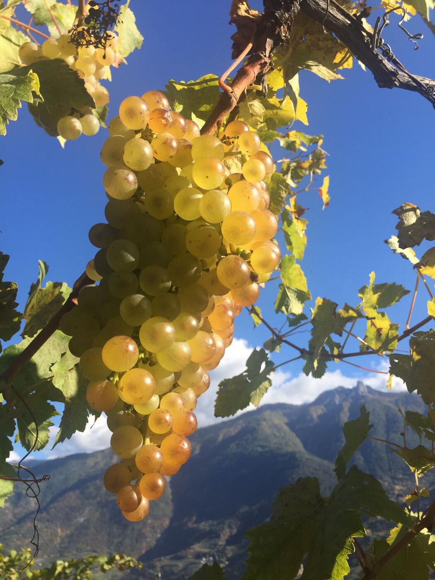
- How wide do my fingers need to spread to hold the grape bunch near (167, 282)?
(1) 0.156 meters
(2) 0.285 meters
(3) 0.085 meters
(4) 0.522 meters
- 3
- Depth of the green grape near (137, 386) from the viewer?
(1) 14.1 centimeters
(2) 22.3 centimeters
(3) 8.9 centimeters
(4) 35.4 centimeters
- 2
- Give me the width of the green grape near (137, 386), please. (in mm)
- 16 millimeters
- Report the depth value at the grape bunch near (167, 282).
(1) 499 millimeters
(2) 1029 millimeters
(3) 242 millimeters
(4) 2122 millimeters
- 3
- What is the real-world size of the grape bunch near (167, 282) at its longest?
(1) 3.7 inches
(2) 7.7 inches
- 2
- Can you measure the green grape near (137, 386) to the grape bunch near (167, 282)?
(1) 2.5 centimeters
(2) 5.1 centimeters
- 2
